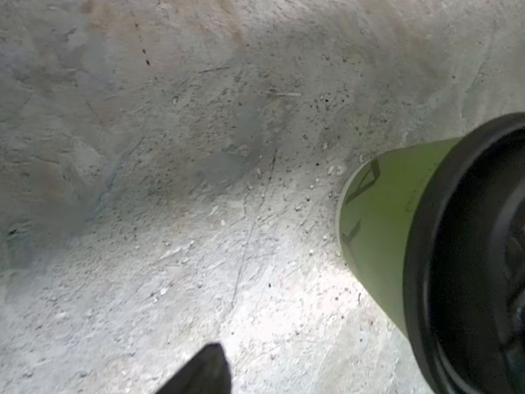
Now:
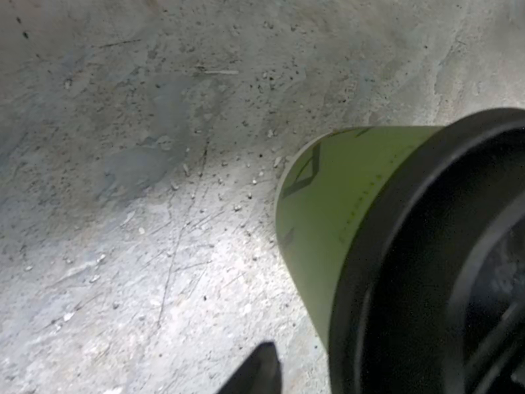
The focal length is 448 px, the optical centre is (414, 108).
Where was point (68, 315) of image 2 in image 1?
[163, 290]
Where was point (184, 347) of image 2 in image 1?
[251, 328]
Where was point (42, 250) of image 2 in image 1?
[148, 232]
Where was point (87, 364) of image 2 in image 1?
[175, 334]
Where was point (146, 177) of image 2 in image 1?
[228, 178]
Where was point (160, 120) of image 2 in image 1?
[240, 131]
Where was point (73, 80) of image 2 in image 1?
[179, 97]
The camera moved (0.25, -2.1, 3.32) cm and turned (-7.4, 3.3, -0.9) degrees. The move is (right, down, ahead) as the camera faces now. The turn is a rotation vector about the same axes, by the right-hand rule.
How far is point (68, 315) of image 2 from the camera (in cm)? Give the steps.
In image 1: (163, 290)
Lens distortion: small, but non-square pixels can throw off triangulation
Estimated depth: about 14.9 cm
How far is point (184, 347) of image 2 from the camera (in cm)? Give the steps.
In image 1: (251, 328)
Lens distortion: small, but non-square pixels can throw off triangulation
Estimated depth: about 16.9 cm
